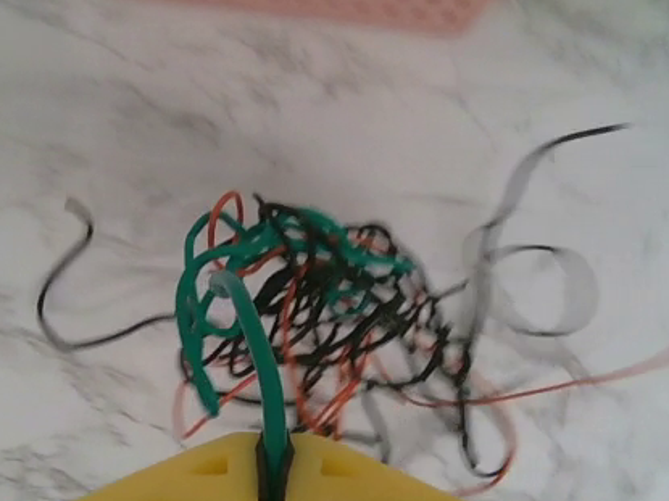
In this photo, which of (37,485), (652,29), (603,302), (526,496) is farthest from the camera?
(652,29)

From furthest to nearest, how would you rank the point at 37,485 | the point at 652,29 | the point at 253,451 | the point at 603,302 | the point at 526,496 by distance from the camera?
the point at 652,29 → the point at 603,302 → the point at 526,496 → the point at 37,485 → the point at 253,451

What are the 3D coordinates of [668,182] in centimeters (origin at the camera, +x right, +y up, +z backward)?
(17.7, 3.6, -35.4)

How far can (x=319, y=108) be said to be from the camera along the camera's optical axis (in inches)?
12.69

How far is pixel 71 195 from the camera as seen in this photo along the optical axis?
290mm

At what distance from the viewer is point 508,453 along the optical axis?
31.0 cm

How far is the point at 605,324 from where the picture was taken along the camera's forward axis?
332 millimetres

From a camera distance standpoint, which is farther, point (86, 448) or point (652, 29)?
point (652, 29)

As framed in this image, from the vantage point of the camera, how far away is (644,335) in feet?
1.10

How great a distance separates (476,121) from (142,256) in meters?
0.18

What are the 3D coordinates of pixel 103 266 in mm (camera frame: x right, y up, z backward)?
(-109, -8, -287)

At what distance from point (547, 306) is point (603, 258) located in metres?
0.04

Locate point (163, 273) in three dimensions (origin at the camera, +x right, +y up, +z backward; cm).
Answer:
(-8.1, -1.1, -29.2)

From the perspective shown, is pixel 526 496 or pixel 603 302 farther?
pixel 603 302

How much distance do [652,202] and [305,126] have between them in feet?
0.62

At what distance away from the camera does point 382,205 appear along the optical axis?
1.050ft

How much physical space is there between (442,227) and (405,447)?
10.9 cm

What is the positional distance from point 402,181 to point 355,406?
114 mm

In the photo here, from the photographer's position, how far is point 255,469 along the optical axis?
78 mm

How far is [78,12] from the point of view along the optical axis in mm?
306

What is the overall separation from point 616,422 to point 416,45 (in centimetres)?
21.7

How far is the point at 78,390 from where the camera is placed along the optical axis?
0.900ft

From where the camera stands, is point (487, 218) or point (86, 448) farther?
point (487, 218)
